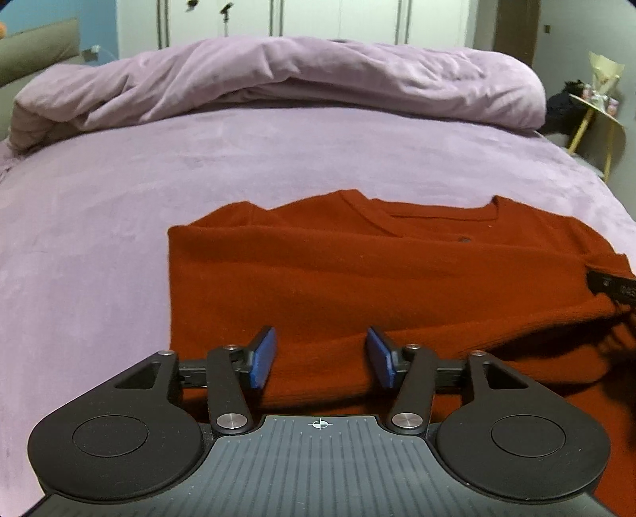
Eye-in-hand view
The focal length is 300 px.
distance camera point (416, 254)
Close to 20.0 centimetres.
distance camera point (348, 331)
Close to 16.7 centimetres.
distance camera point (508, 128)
Close to 60.2 centimetres.
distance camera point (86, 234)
Close to 25.0 centimetres.
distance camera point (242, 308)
Close to 17.7 centimetres.
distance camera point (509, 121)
Close to 58.0 centimetres.
